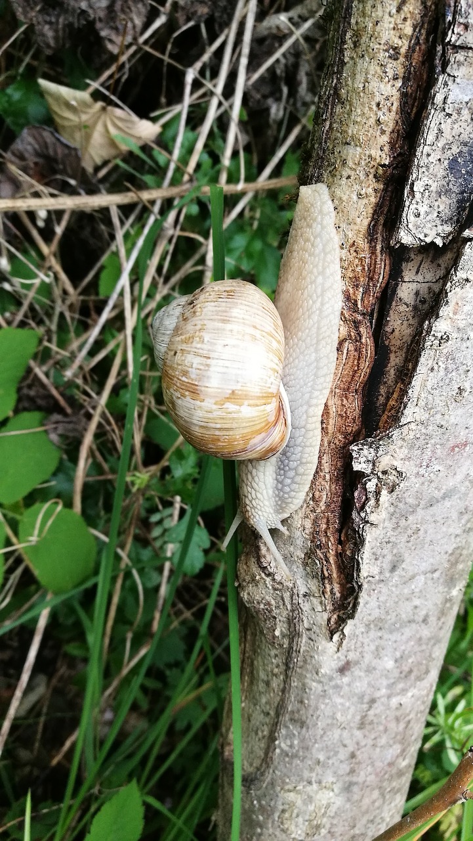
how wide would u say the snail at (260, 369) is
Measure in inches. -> I'd say 1.5 inches.
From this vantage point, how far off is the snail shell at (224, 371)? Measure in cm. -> The depth is 14.2 centimetres.
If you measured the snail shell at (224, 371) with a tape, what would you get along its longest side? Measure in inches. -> Looks like 1.5 inches.
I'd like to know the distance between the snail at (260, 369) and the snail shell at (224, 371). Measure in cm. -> About 0.8 centimetres.
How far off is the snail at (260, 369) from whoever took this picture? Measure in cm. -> Somewhere near 14.4 centimetres.
